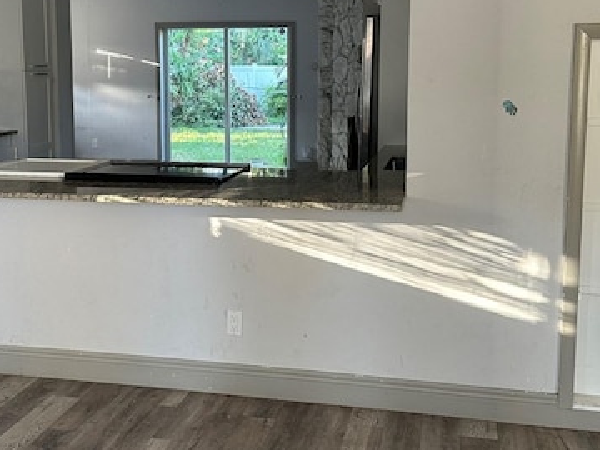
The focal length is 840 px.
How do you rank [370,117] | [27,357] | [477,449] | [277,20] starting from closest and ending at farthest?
[477,449] < [27,357] < [370,117] < [277,20]

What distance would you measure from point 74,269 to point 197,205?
678 mm

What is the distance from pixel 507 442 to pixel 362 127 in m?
2.58

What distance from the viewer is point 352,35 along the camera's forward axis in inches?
314

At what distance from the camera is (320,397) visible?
3.56 m

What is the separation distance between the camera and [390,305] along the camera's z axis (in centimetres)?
345

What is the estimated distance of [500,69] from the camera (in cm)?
321

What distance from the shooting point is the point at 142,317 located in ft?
12.0

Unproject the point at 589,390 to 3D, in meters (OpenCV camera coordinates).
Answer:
(1.12, 0.64, 3.41)

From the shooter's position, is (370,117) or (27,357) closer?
(27,357)

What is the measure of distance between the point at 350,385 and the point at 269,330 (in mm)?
401

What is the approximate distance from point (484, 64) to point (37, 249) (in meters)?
2.05

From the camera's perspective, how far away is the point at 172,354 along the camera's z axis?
3.67 meters

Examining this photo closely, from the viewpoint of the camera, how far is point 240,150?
1128 centimetres

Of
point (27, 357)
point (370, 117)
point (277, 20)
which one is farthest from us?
point (277, 20)

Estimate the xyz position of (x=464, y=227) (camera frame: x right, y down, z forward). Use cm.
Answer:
(64, 1, 335)

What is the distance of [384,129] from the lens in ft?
19.0

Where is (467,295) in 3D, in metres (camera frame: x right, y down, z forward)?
(0.66, 0.28, 3.39)

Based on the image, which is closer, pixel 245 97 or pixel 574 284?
pixel 574 284

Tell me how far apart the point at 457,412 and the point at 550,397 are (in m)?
0.36

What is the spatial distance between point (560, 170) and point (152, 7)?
8431 mm

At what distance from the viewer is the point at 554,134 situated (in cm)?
321

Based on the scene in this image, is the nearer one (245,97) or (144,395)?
(144,395)
